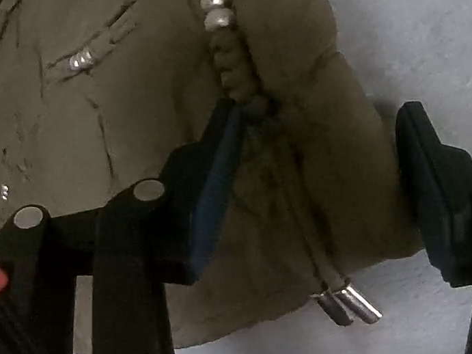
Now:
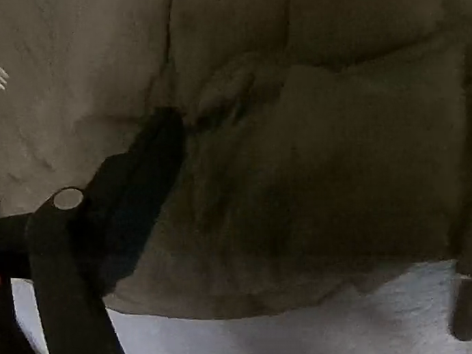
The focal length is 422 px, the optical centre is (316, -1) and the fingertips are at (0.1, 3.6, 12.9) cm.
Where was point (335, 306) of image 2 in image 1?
[281, 320]
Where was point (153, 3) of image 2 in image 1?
[93, 135]
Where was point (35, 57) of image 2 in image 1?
[26, 177]
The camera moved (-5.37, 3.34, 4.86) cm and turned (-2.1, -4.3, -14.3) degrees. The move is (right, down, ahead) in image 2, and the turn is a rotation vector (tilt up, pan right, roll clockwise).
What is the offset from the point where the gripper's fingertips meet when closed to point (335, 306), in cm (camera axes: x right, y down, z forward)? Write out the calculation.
In image 1: (281, 320)
Lens distortion: too large to triangulate
Depth ≈ 11.2 cm
Right of the camera ≈ 0.6 cm
Down from the camera ≈ 10.1 cm
From the fingertips = (right, down, depth) - fingertips = (0.6, 10.1, 11.2) - (0.1, 3.6, 12.9) = (0.5, 6.5, -1.7) cm
Would closing now pinch that exact spot? no
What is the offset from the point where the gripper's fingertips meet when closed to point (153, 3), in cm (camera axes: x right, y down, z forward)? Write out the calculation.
In image 1: (93, 135)
Lens distortion: too large to triangulate
Depth ≈ 15.7 cm
Right of the camera ≈ -6.4 cm
Down from the camera ≈ 0.2 cm
From the fingertips = (right, down, depth) - fingertips = (-6.4, 0.2, 15.7) - (0.1, 3.6, 12.9) = (-6.5, -3.4, 2.8) cm
Would closing now pinch that exact spot? no
